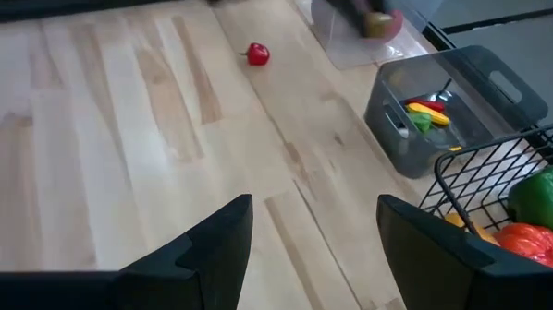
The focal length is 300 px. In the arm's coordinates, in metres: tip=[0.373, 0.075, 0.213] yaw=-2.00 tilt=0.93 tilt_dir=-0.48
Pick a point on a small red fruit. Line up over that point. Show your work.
Small red fruit: pixel (257, 54)
Where the gripper would land: (287, 298)
Offset right in the picture ≈ -0.053 m
Offset up in the picture ≈ 0.331 m
Picture right, in the arm's axes = (cos(yaw), sin(yaw)) = (cos(-2.00), sin(-2.00)) = (-0.416, -0.909)
Picture up, in the arm's axes = (-sin(yaw), cos(yaw)) = (0.909, -0.416)
Move = offset right × picture right + offset up × picture up = -0.053 × (-0.416, -0.909) + 0.331 × (0.909, -0.416) = (0.323, -0.090) m
New position = tip + move = (0.373, 0.075) + (0.323, -0.090) = (0.696, -0.015) m
Distance to move = √(0.323² + (-0.090)²) = 0.335 m
Already lined up (within 0.02 m)? 0.335 ≥ 0.02, so no
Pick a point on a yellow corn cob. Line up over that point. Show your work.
Yellow corn cob: pixel (416, 107)
Where the gripper would land: (287, 298)
Offset right in the picture ≈ 0.181 m
Offset up in the picture ≈ 0.253 m
Picture right, in the arm's axes = (cos(yaw), sin(yaw)) = (cos(-2.00), sin(-2.00)) = (-0.416, -0.909)
Picture up, in the arm's axes = (-sin(yaw), cos(yaw)) = (0.909, -0.416)
Move = offset right × picture right + offset up × picture up = 0.181 × (-0.416, -0.909) + 0.253 × (0.909, -0.416) = (0.155, -0.270) m
New position = tip + move = (0.373, 0.075) + (0.155, -0.270) = (0.528, -0.195) m
Distance to move = √(0.155² + (-0.270)²) = 0.311 m
Already lined up (within 0.02 m)? 0.311 ≥ 0.02, so no
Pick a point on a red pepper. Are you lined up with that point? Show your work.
Red pepper: pixel (531, 241)
Where the gripper would land: (287, 298)
Offset right in the picture ≈ 0.242 m
Offset up in the picture ≈ 0.049 m
Picture right, in the arm's axes = (cos(yaw), sin(yaw)) = (cos(-2.00), sin(-2.00)) = (-0.416, -0.909)
Picture up, in the arm's axes = (-sin(yaw), cos(yaw)) = (0.909, -0.416)
Move = offset right × picture right + offset up × picture up = 0.242 × (-0.416, -0.909) + 0.049 × (0.909, -0.416) = (-0.056, -0.240) m
New position = tip + move = (0.373, 0.075) + (-0.056, -0.240) = (0.317, -0.165) m
Distance to move = √((-0.056)² + (-0.240)²) = 0.246 m
Lined up (within 0.02 m)? 0.246 ≥ 0.02, so no
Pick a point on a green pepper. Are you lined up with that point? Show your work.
Green pepper: pixel (549, 197)
Where the gripper would land: (287, 298)
Offset right in the picture ≈ 0.275 m
Offset up in the picture ≈ 0.094 m
Picture right, in the arm's axes = (cos(yaw), sin(yaw)) = (cos(-2.00), sin(-2.00)) = (-0.416, -0.909)
Picture up, in the arm's axes = (-sin(yaw), cos(yaw)) = (0.909, -0.416)
Move = offset right × picture right + offset up × picture up = 0.275 × (-0.416, -0.909) + 0.094 × (0.909, -0.416) = (-0.029, -0.289) m
New position = tip + move = (0.373, 0.075) + (-0.029, -0.289) = (0.344, -0.214) m
Distance to move = √((-0.029)² + (-0.289)²) = 0.290 m
Lined up (within 0.02 m)? 0.290 ≥ 0.02, so no
